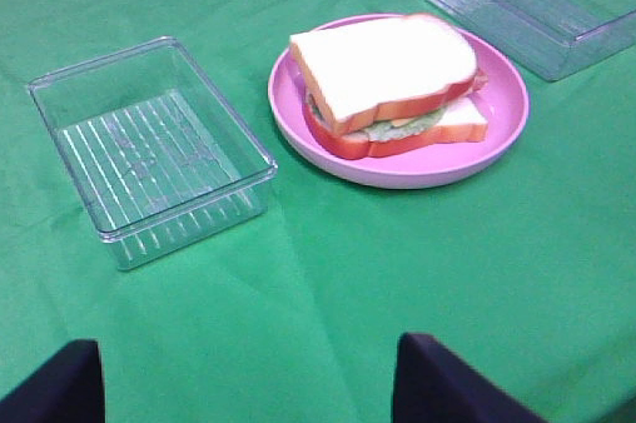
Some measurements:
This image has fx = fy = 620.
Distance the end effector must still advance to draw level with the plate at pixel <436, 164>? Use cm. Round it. 37 cm or so.
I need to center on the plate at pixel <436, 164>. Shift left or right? Going by the photo, right.
